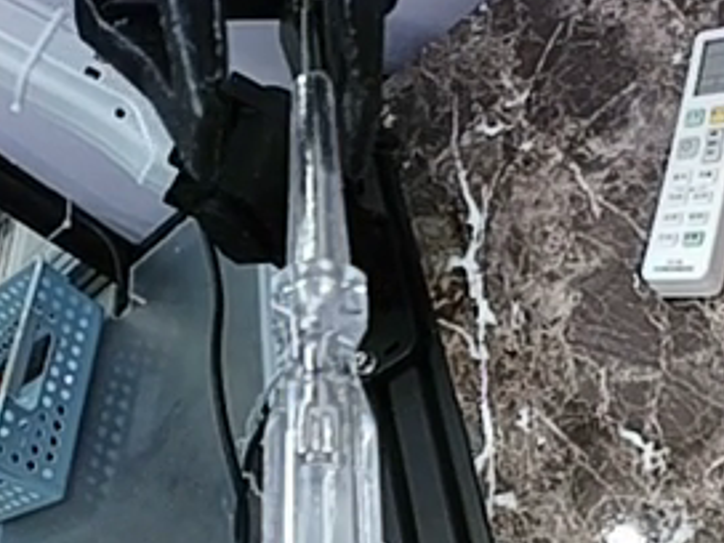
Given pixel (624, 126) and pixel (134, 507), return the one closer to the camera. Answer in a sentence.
Looking at pixel (624, 126) and pixel (134, 507), what sits nearer the lens is pixel (624, 126).
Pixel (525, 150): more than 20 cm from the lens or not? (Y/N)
Y
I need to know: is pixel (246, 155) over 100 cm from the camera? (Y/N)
N
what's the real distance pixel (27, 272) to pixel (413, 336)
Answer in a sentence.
From pixel (27, 272) to pixel (413, 336) it is 41.5 cm.
